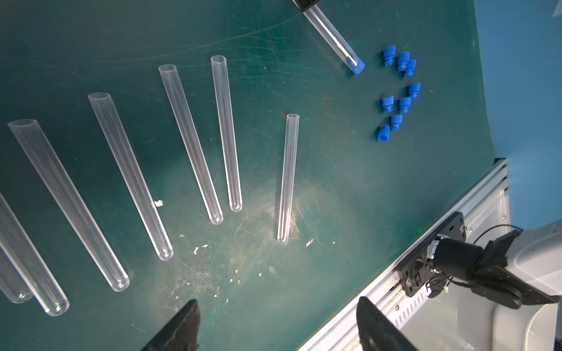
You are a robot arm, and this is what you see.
Check whether the loose stoppers seen at [404, 104] sits less than 65 cm away from the jaw tips. Yes or no?
Answer:
Yes.
